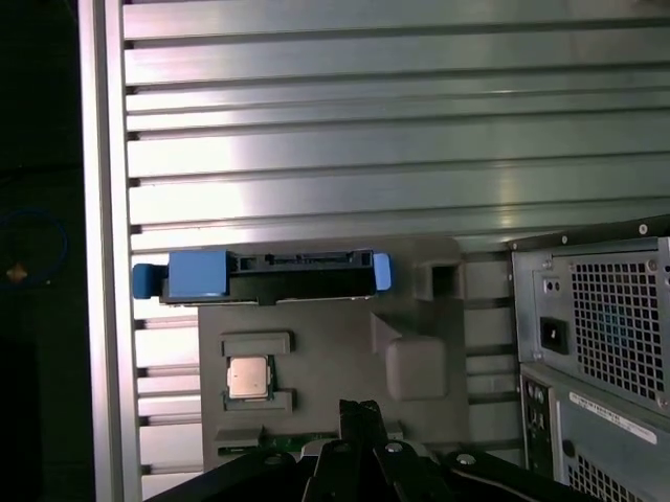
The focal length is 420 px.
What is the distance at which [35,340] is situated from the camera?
3.716ft

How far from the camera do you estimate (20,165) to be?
1.14m

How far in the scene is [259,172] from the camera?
34.8 cm

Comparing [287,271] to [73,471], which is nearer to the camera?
[287,271]

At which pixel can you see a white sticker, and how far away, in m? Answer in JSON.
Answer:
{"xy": [617, 423], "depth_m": 0.223}

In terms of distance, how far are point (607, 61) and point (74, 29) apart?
1357mm

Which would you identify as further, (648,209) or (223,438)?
(648,209)

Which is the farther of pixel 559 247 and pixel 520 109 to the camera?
pixel 520 109

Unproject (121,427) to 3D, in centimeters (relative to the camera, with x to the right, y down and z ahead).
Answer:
(-17.6, 14.1, 33.7)

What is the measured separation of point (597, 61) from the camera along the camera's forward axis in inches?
14.06

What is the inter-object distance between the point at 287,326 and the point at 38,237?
1.13 meters

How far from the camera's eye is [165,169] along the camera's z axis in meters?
0.35

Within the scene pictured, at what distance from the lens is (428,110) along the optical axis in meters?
0.35

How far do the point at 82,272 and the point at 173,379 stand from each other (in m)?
0.98

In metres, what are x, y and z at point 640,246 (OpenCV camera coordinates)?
(0.159, -0.005, 0.213)

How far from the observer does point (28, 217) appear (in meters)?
1.14

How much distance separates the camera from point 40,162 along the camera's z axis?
3.755 feet

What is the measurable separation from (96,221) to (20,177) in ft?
3.51
